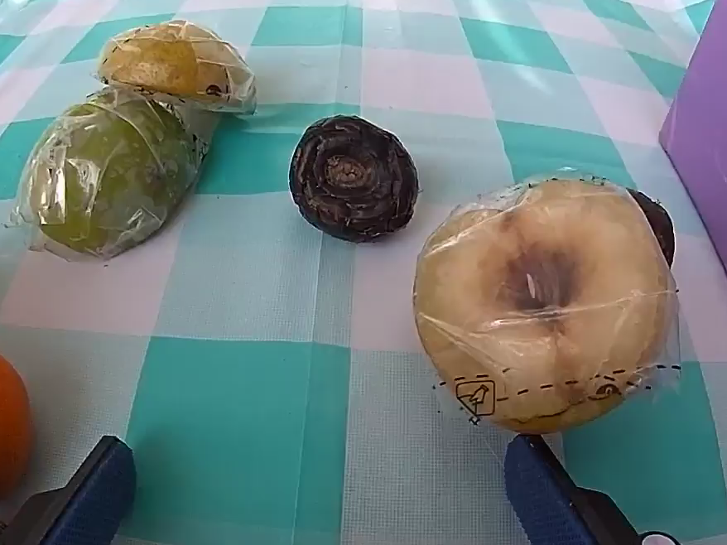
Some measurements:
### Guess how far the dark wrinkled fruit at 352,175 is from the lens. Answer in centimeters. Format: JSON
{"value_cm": 14.5}

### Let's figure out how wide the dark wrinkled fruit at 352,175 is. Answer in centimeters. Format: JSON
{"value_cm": 3.8}

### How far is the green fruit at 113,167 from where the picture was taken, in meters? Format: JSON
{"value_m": 0.141}

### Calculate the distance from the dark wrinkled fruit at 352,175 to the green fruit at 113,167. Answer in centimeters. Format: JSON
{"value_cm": 7.2}

